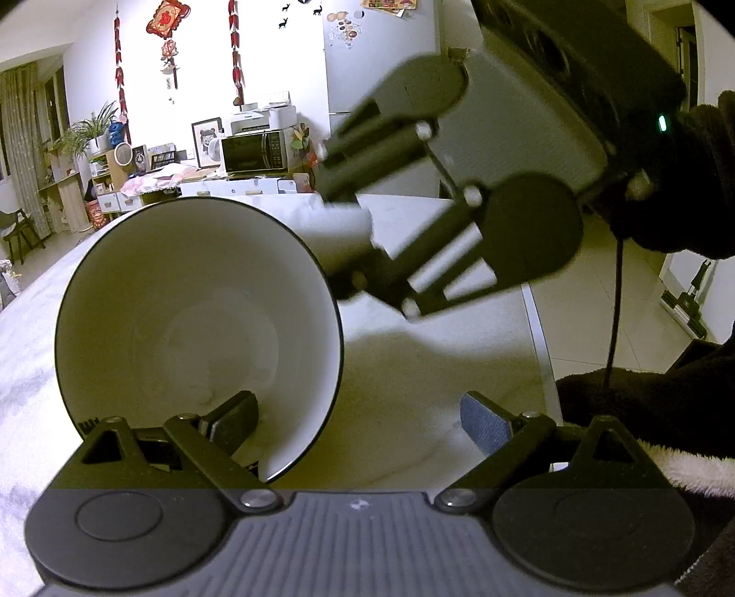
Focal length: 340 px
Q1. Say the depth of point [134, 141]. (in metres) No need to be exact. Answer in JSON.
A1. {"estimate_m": 2.27}

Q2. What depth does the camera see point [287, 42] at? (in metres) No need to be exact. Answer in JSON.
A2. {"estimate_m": 1.62}

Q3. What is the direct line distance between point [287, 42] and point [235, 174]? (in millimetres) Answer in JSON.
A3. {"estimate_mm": 971}

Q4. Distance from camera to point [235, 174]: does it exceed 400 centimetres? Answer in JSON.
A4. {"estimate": false}

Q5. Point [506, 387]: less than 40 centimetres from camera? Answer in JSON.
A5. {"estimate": true}

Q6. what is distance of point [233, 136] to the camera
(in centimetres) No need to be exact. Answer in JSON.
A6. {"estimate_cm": 179}

